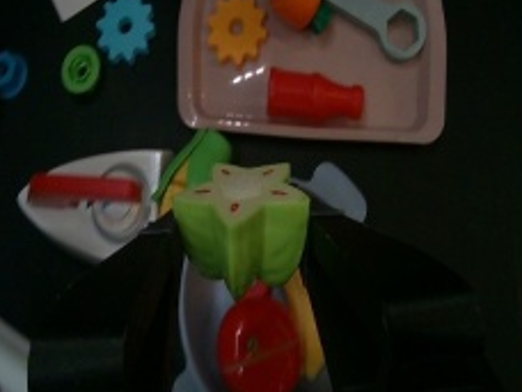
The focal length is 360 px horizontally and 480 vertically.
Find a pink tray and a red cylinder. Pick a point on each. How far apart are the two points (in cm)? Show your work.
Pink tray: pixel (406, 102), depth: about 29.5 cm
Red cylinder: pixel (317, 95), depth: about 27.5 cm
Offset across the image: about 7.9 cm
Depth offset = 29.5 - 27.5 = 2.0 cm
Distance = sqrt(offset across the image^2 + depth offset^2) = sqrt(7.9^2 + 2.0^2) = 8.1 cm
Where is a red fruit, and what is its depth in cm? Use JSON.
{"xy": [257, 354], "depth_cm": 21.1}
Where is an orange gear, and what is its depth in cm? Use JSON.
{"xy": [236, 26], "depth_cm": 31.5}
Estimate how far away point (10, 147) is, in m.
0.32
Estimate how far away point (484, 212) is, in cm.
27.4
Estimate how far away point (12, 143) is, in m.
0.32
